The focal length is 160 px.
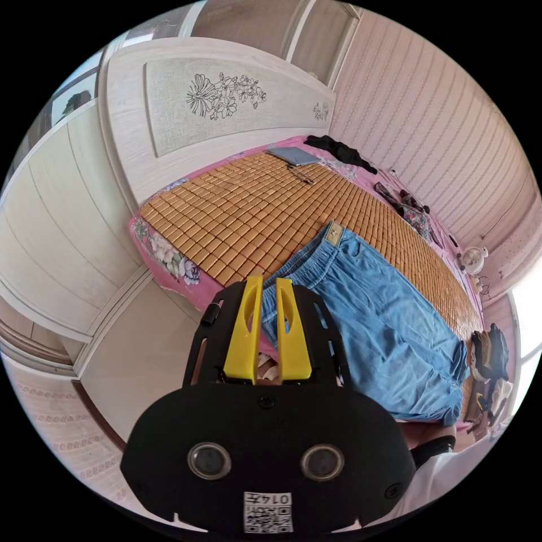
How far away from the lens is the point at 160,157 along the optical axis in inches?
12.00

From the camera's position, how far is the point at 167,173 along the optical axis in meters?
0.36

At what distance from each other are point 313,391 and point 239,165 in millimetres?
666

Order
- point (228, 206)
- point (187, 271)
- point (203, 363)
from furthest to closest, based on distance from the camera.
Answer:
point (228, 206), point (187, 271), point (203, 363)

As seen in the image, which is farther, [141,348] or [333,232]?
[141,348]

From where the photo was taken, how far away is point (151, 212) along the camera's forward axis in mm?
322

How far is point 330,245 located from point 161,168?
0.53 m

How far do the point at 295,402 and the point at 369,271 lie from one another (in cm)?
39.6

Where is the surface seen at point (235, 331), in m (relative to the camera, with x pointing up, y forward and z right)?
(-0.028, 0.077, -0.019)

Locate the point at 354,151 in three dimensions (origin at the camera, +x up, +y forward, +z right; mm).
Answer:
(991, 928, 639)

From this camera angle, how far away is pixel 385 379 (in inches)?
9.44

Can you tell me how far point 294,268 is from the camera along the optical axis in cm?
31.9

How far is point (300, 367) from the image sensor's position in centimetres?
6.3

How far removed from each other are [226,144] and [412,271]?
842 millimetres

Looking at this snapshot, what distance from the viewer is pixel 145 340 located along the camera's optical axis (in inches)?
23.22

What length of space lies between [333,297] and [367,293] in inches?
3.91

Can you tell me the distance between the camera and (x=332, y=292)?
1.029 ft

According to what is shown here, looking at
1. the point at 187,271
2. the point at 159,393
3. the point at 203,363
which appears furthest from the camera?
the point at 159,393

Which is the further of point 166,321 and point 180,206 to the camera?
point 166,321

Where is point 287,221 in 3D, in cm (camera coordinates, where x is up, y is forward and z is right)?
(14.5, 39.8, 3.7)

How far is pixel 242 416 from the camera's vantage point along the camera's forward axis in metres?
0.04

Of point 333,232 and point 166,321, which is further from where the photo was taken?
point 166,321

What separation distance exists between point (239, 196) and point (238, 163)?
238 mm
